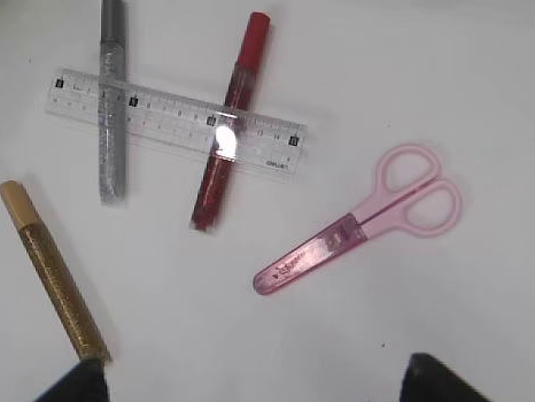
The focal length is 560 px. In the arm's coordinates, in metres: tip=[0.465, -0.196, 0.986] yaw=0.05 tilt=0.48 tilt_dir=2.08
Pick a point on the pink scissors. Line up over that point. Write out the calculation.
Pink scissors: pixel (382, 213)
Going straight down, the gripper lands at: (324, 299)
Offset right in the picture ~ 0.032 m
Offset up in the picture ~ 0.048 m
Picture right, in the arm's axes = (cos(yaw), sin(yaw)) = (cos(0.05), sin(0.05)) = (0.999, 0.050)
Picture up, in the arm's axes = (-sin(yaw), cos(yaw)) = (-0.050, 0.999)
Move = offset right * picture right + offset up * picture up = 0.032 * (0.999, 0.050) + 0.048 * (-0.050, 0.999) = (0.030, 0.050) m
New position = tip + move = (0.465, -0.196) + (0.030, 0.050) = (0.495, -0.146) m
Length of the move = sqrt(0.030**2 + 0.050**2) = 0.058 m
Lined up to begin with (within 0.02 m)? 0.058 >= 0.02, so no
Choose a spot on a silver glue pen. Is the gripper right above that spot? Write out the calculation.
Silver glue pen: pixel (111, 98)
Going straight down, the gripper lands at: (324, 299)
Offset right in the picture ~ -0.126 m
Offset up in the picture ~ 0.119 m
Picture right, in the arm's axes = (cos(yaw), sin(yaw)) = (cos(0.05), sin(0.05)) = (0.999, 0.050)
Picture up, in the arm's axes = (-sin(yaw), cos(yaw)) = (-0.050, 0.999)
Move = offset right * picture right + offset up * picture up = -0.126 * (0.999, 0.050) + 0.119 * (-0.050, 0.999) = (-0.132, 0.113) m
New position = tip + move = (0.465, -0.196) + (-0.132, 0.113) = (0.333, -0.083) m
Length of the move = sqrt((-0.132)**2 + 0.113**2) = 0.174 m
Lined up (within 0.02 m)? 0.174 >= 0.02, so no
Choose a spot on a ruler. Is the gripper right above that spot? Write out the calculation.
Ruler: pixel (268, 144)
Going straight down, the gripper lands at: (324, 299)
Offset right in the picture ~ -0.031 m
Offset up in the picture ~ 0.088 m
Picture right, in the arm's axes = (cos(yaw), sin(yaw)) = (cos(0.05), sin(0.05)) = (0.999, 0.050)
Picture up, in the arm's axes = (-sin(yaw), cos(yaw)) = (-0.050, 0.999)
Move = offset right * picture right + offset up * picture up = -0.031 * (0.999, 0.050) + 0.088 * (-0.050, 0.999) = (-0.035, 0.086) m
New position = tip + move = (0.465, -0.196) + (-0.035, 0.086) = (0.430, -0.110) m
Length of the move = sqrt((-0.035)**2 + 0.086**2) = 0.093 m
Lined up (within 0.02 m)? 0.093 >= 0.02, so no
